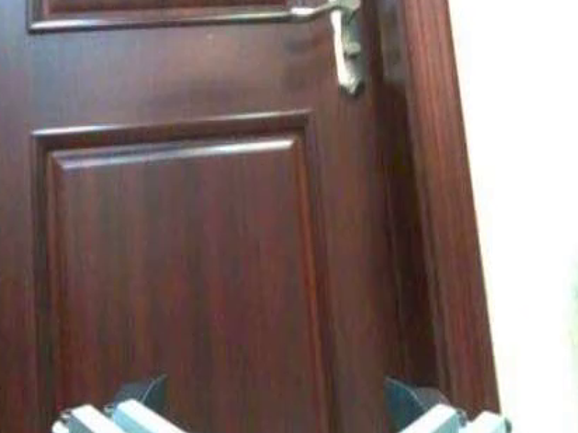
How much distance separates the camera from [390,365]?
29.53 inches

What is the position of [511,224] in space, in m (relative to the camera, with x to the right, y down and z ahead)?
(0.336, 0.010, 0.720)

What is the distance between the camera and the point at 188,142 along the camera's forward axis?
734mm

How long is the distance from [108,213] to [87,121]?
11.7 centimetres

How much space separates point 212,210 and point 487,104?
1.472 ft

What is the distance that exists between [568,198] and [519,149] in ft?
0.317

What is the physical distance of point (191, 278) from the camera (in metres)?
0.707

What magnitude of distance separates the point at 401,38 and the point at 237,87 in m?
0.265

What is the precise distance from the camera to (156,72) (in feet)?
2.418

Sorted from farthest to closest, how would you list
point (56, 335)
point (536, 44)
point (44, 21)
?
point (536, 44) > point (44, 21) > point (56, 335)

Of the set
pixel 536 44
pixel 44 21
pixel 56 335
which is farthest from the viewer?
pixel 536 44

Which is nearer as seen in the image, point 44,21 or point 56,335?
point 56,335

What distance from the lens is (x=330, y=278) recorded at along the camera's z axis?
752 millimetres

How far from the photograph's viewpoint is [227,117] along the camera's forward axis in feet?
2.465

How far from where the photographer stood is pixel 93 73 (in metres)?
0.716

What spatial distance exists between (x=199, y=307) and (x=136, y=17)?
373 millimetres

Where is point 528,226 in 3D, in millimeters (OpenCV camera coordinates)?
(364, 12, 726)

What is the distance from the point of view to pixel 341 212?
770 mm

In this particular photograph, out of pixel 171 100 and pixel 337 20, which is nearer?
pixel 171 100

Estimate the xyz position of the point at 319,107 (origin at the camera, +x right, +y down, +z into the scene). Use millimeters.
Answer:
(49, -139, 786)

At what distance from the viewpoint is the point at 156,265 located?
698 millimetres

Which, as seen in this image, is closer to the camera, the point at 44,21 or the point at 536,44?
the point at 44,21

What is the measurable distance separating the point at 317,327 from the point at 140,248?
296 millimetres
